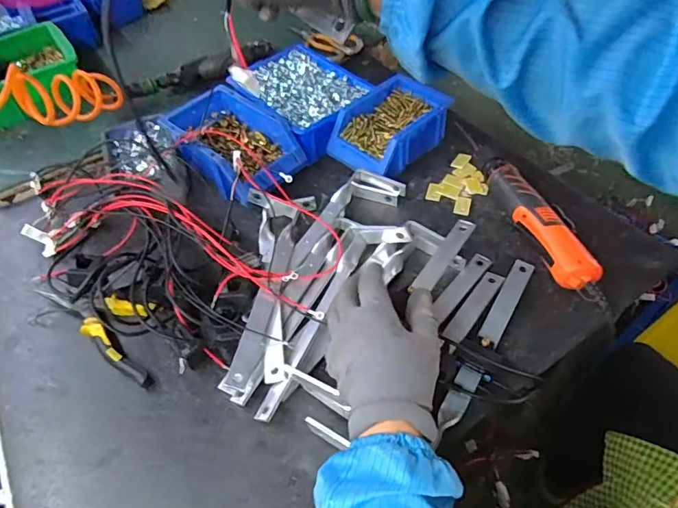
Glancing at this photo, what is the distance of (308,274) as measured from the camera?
0.550 metres

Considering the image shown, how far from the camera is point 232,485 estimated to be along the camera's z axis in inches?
16.63

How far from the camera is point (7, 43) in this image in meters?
0.856

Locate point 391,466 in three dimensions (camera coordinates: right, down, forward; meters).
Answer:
(0.034, 0.137, 0.305)

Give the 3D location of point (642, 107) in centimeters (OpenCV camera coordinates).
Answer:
(17.1, -8.3, 26.7)

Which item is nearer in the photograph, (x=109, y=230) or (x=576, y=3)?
(x=576, y=3)

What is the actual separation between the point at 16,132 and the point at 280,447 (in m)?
0.695

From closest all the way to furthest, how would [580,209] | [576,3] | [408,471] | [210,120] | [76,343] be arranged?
[576,3], [408,471], [76,343], [580,209], [210,120]

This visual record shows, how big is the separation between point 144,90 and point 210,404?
56.5cm

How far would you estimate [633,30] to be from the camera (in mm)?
262

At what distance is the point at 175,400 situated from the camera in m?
0.473

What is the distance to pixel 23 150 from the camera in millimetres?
737

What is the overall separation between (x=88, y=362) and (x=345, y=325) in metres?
0.303

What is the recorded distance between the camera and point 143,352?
509mm

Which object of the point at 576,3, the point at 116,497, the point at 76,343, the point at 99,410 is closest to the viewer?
the point at 576,3

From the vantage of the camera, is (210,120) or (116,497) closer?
(116,497)

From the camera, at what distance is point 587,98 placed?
0.910 feet

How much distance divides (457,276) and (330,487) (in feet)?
0.974

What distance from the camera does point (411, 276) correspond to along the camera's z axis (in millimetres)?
547

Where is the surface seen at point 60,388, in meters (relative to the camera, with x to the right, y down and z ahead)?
(-0.288, 0.140, 0.491)

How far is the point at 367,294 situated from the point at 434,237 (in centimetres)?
20.0

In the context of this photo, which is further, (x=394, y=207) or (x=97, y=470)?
(x=394, y=207)

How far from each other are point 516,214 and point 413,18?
1.121 ft
